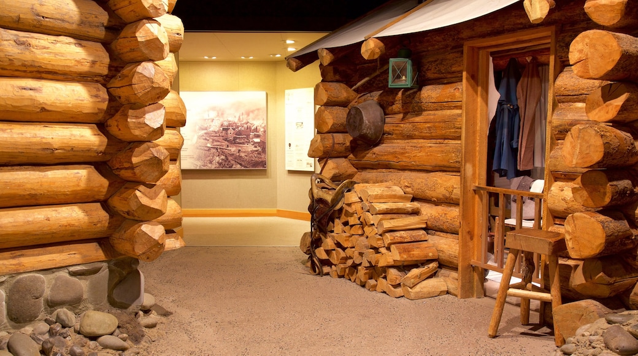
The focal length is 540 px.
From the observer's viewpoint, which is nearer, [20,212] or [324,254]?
[20,212]

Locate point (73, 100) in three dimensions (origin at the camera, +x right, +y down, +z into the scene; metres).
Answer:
(-2.00, -0.63, 4.39)

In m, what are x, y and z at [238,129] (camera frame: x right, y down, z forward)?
(-1.71, -1.03, 11.43)

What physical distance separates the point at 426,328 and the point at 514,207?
3.42m

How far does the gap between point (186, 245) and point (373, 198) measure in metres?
4.14

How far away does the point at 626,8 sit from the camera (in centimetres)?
371

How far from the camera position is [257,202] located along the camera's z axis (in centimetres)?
1162

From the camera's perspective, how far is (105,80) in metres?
4.60

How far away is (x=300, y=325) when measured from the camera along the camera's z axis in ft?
16.8

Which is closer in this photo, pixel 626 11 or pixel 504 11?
pixel 626 11

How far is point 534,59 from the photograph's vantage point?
6.76 meters

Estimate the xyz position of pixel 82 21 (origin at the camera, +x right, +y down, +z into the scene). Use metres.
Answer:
(-1.93, -1.28, 4.41)

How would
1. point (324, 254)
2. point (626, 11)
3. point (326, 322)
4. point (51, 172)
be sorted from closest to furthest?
point (626, 11) < point (51, 172) < point (326, 322) < point (324, 254)

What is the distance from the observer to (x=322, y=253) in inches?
273

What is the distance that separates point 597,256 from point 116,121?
3.92 metres

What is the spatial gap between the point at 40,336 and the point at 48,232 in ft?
2.65

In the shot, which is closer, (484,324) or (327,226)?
(484,324)

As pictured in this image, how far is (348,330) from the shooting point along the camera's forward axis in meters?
4.96

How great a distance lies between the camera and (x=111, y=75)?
4598 millimetres

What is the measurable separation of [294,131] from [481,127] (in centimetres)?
582

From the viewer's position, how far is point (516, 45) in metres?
5.32

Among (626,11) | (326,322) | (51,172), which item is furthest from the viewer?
(326,322)

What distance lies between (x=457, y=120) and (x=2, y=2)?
4.32m
